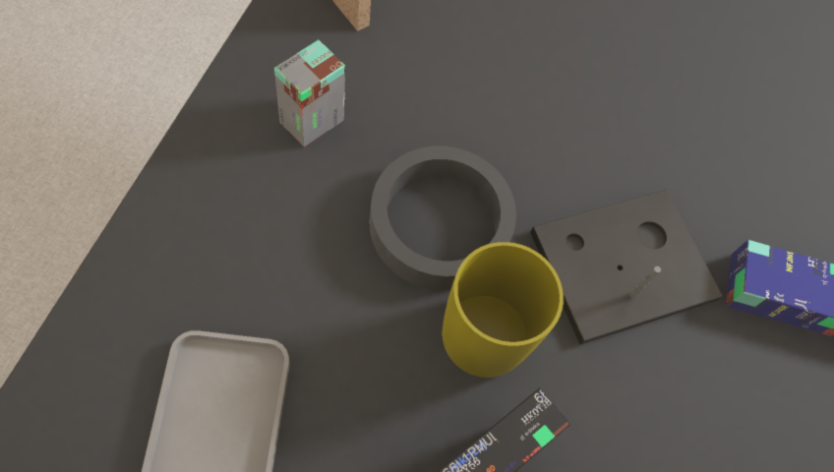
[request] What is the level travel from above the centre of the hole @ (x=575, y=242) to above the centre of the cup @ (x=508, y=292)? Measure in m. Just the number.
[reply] 0.091
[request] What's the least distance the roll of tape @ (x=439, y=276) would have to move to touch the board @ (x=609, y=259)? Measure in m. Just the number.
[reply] 0.015
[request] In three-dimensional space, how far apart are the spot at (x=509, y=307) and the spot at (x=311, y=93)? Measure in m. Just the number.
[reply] 0.190
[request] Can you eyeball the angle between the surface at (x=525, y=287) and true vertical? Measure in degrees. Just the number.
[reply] 2
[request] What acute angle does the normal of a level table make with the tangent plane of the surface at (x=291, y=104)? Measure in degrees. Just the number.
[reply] 0
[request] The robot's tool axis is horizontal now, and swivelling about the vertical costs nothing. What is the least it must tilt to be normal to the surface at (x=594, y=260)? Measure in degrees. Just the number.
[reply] 90
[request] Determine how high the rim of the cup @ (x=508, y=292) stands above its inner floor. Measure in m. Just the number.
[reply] 0.073
